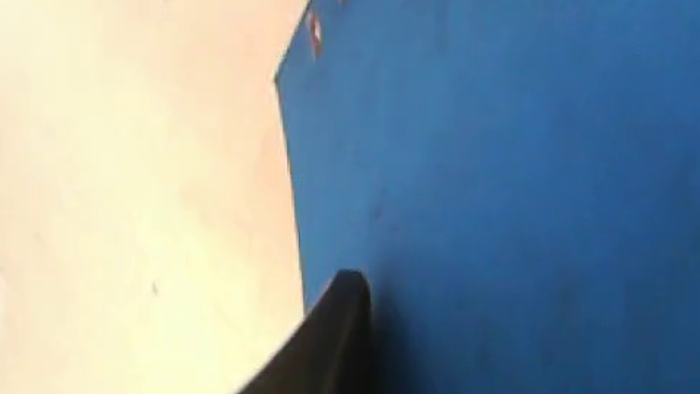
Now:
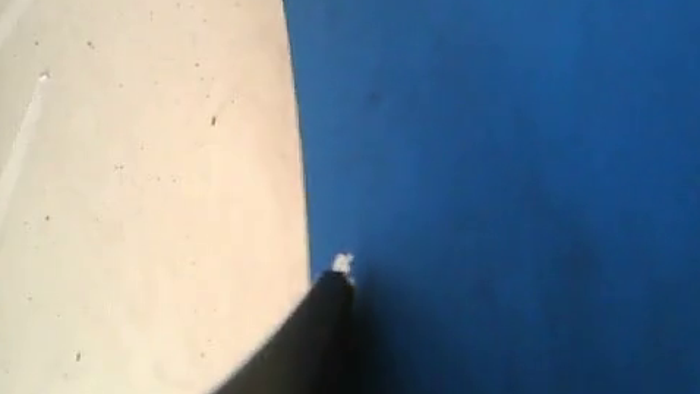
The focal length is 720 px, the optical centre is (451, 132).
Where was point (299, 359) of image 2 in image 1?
on the gripper
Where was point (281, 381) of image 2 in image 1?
on the gripper
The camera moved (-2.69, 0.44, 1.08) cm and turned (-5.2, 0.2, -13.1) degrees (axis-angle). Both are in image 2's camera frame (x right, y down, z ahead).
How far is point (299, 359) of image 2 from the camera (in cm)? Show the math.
Match in image 1: it moves with the camera, so can't triangulate
Depth ≈ 8.7 cm
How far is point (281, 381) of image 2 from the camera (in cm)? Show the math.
Match in image 1: it moves with the camera, so can't triangulate
Depth ≈ 8.2 cm
